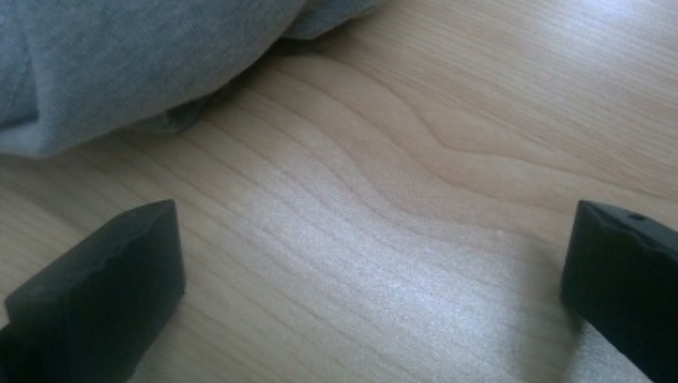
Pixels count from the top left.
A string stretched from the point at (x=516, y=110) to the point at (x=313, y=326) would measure 3.5in.
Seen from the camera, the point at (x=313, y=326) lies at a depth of 3.6in.
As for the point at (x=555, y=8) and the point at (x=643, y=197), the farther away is the point at (x=555, y=8).
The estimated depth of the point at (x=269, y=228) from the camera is 4.1in.
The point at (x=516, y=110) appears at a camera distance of 4.7in.
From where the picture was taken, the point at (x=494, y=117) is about 4.7in away.
